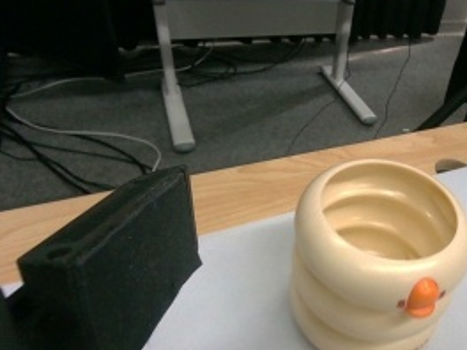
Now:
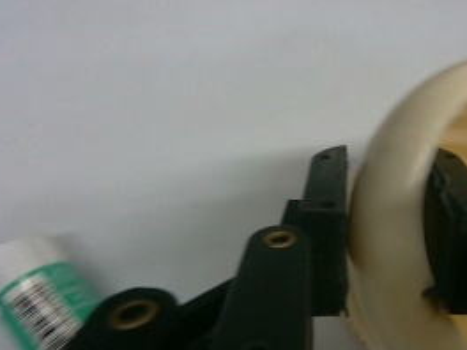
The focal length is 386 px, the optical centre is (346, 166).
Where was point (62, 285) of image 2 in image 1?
out of view
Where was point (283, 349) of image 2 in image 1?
on the gripper
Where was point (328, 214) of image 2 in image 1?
on the gripper
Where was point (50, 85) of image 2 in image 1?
out of view
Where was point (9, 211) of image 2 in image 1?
out of view
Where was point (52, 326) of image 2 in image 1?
out of view
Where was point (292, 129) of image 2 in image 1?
out of view
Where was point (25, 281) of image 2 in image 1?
out of view
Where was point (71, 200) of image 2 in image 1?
out of view
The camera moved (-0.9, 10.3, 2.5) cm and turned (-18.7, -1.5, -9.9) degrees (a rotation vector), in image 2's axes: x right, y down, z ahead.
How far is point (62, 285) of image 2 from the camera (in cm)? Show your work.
In image 1: out of view, so can't triangulate
Depth ≈ 13.2 cm
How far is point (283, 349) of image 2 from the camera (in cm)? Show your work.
In image 1: it moves with the camera, so can't triangulate
Depth ≈ 4.9 cm
